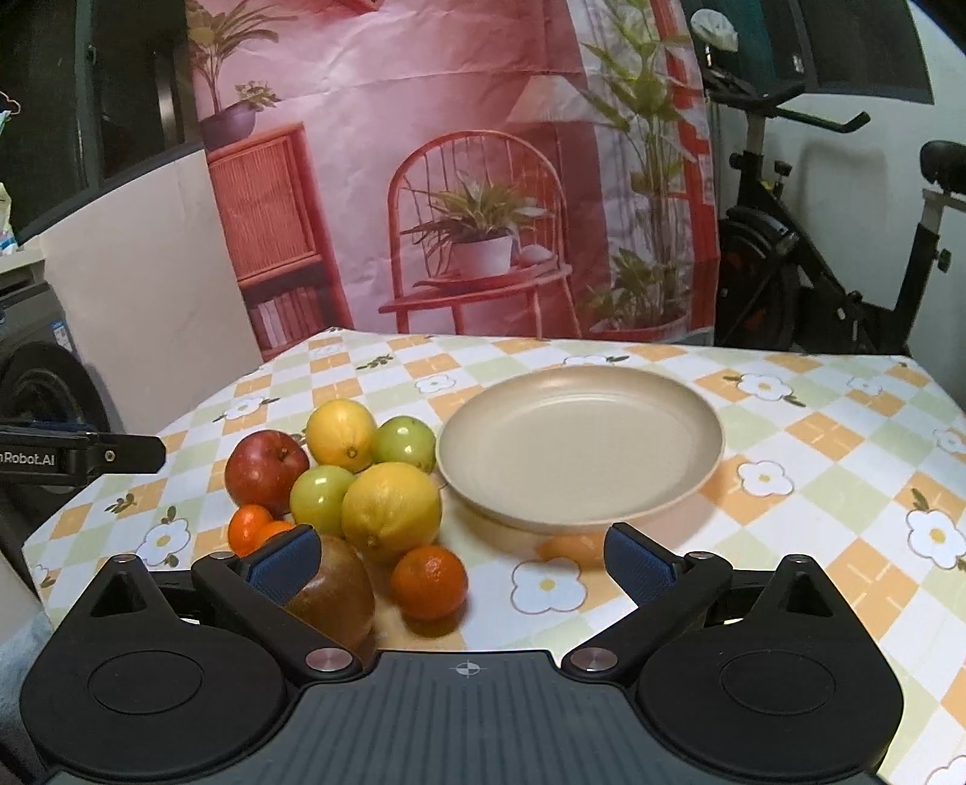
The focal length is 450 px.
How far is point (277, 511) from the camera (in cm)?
28.6
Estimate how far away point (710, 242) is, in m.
1.074
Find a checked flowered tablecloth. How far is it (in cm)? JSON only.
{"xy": [815, 483], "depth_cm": 22.8}
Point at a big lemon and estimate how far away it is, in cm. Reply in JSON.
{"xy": [391, 511], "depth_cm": 22.0}
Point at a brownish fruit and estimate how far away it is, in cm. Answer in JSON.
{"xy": [335, 595], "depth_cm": 17.6}
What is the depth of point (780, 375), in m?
0.360
